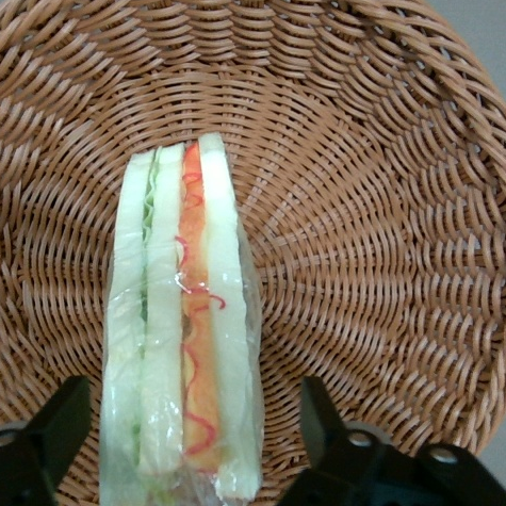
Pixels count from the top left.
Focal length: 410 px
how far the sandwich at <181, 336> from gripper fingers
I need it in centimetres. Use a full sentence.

The Euclidean distance from the gripper fingertips to the sandwich at <181, 336> is 3.6 cm.

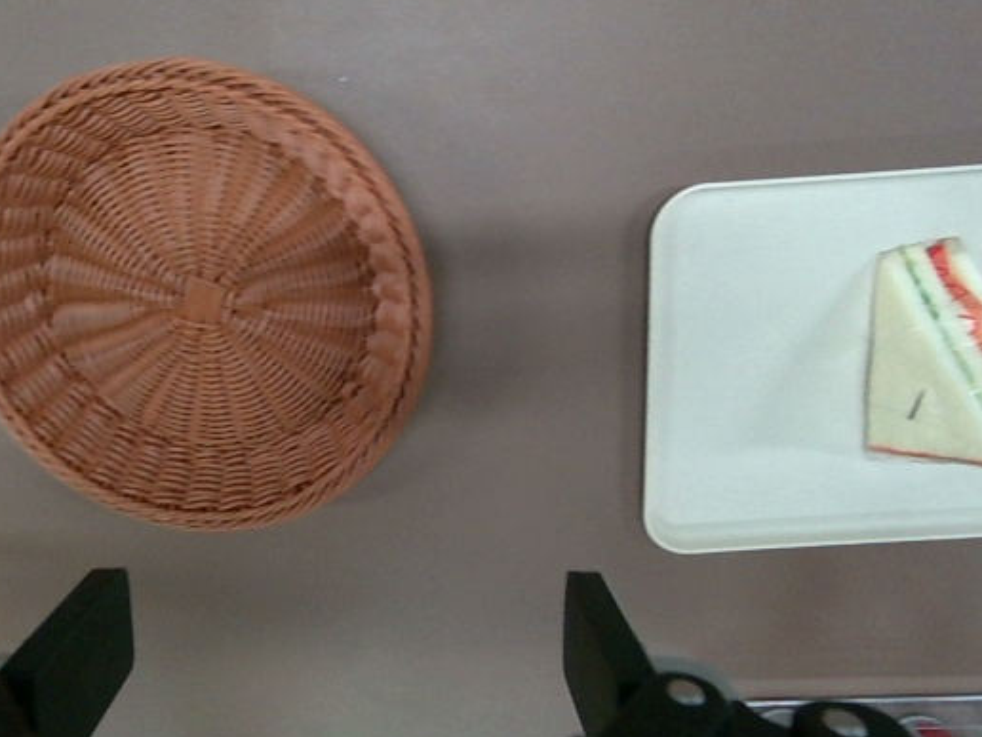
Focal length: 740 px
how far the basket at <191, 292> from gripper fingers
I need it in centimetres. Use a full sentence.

The Euclidean distance from the gripper fingertips to the basket at <191, 292> is 35.1 cm.

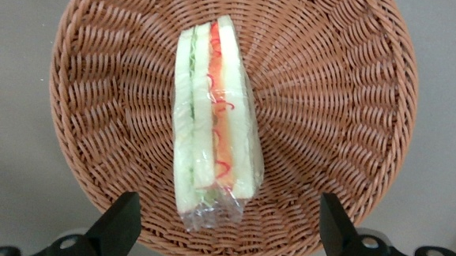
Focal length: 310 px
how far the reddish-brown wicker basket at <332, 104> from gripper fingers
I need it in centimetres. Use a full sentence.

The Euclidean distance from the gripper fingertips to the reddish-brown wicker basket at <332, 104> is 15.1 cm.

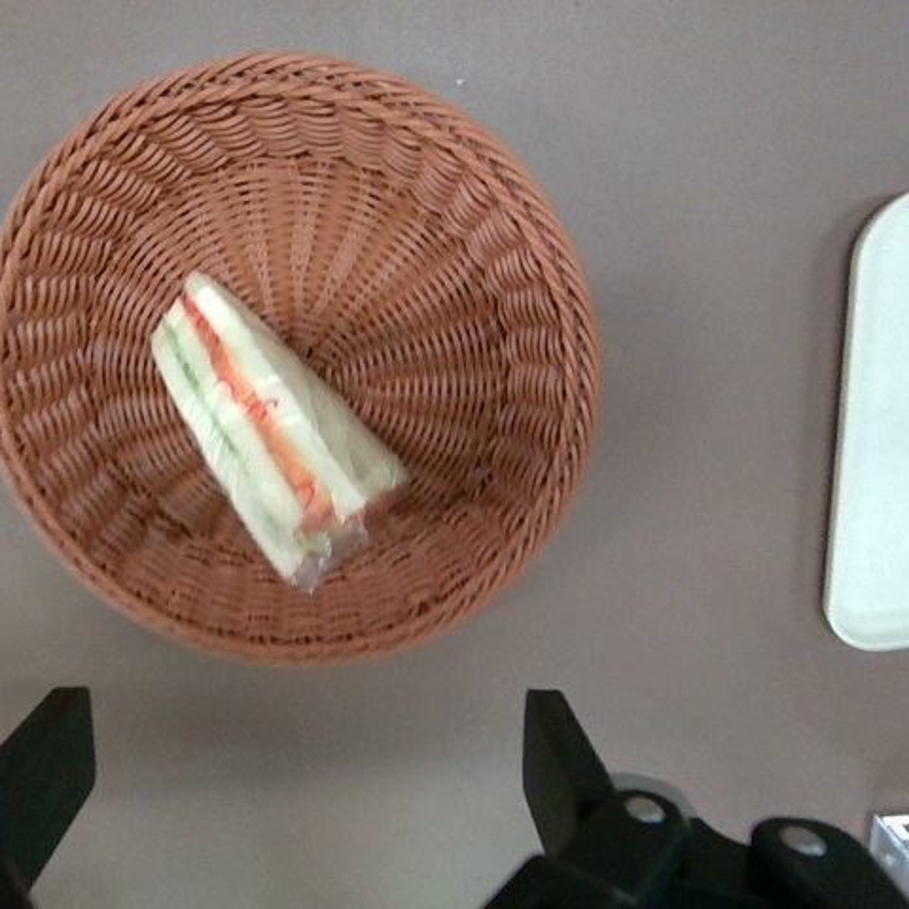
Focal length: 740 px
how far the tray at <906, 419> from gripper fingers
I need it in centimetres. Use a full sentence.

The Euclidean distance from the gripper fingertips to the tray at <906, 419> is 39.6 cm.

